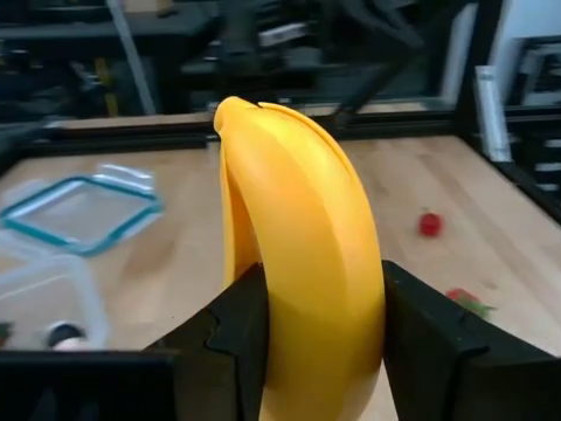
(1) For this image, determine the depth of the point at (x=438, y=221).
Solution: 39.9 cm
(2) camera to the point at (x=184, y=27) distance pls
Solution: 85.4 cm
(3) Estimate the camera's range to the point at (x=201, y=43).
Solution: 89.2 cm
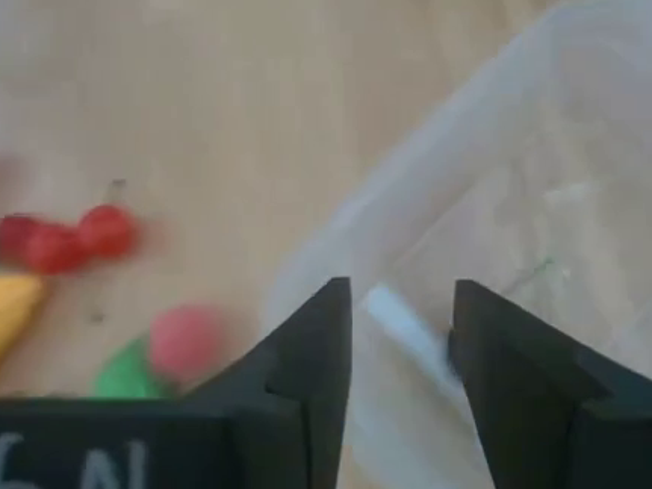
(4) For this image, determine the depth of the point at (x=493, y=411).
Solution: 8.2 cm
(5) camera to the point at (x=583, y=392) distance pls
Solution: 6.0 cm
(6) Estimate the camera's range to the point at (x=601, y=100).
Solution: 21.3 cm
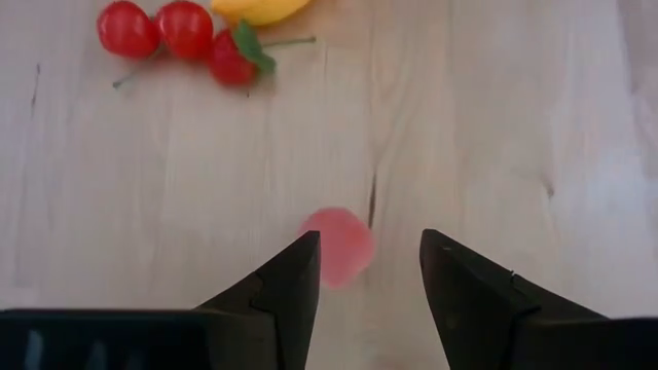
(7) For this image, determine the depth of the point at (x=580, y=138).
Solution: 17.0 cm
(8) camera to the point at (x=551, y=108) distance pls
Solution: 17.2 cm
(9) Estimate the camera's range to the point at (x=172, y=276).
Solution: 14.4 cm
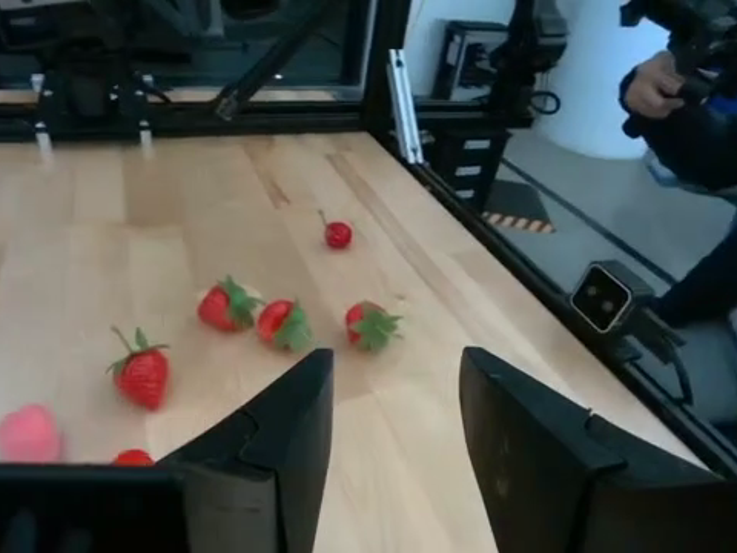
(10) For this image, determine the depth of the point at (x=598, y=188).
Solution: 270.5 cm
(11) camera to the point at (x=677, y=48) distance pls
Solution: 49.4 cm
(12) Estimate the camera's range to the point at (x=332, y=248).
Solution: 45.9 cm
